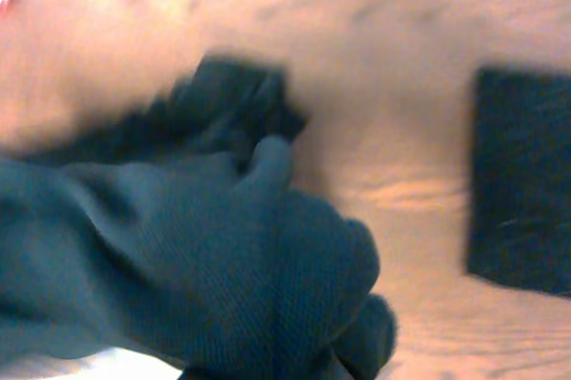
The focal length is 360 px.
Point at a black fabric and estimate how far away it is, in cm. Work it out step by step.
Pixel: (548, 235)
Opposite edges: (545, 292), (554, 75)
Size in the image = √((554 − 545)² + (292 − 75)²) = 217 px
Physical size ≈ 24.6 cm
Depth = focal length × physical size / size in the image = 360 × 24.6 / 217 = 40.8 cm
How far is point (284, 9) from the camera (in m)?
0.510
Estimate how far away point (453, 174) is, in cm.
45.3
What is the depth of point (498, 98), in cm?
43.0
